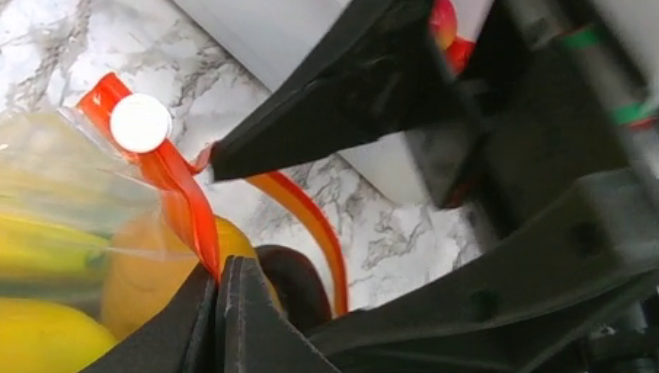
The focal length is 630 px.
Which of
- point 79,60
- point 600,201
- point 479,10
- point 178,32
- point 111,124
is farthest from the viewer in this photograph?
point 479,10

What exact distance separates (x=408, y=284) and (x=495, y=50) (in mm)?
371

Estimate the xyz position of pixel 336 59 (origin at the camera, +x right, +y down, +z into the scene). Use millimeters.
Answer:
(2, -42, 208)

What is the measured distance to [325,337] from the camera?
0.185 metres

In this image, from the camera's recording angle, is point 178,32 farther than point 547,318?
Yes

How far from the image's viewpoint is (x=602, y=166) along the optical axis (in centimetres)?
15.1

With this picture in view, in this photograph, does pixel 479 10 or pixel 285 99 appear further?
pixel 479 10

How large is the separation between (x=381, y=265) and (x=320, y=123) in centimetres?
32.6

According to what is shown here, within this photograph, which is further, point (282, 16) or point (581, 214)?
point (282, 16)

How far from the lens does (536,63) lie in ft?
0.548

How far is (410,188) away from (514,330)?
37.5 centimetres

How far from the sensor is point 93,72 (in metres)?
0.449

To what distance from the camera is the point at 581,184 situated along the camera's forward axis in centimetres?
13.7

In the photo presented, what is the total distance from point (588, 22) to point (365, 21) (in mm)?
67

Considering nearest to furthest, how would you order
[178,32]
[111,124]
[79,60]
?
[111,124] → [79,60] → [178,32]

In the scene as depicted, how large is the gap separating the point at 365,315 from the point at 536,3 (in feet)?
0.310

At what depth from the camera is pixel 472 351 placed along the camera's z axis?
0.611ft

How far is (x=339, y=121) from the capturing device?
0.234 metres

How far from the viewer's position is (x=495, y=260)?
159 millimetres

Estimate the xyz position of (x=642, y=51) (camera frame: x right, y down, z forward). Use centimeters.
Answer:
(7.0, -3.1, 15.2)

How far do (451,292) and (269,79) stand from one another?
0.390 metres

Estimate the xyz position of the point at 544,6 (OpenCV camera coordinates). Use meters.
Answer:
(0.054, -0.046, 0.168)

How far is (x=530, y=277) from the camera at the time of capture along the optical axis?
15.2 centimetres
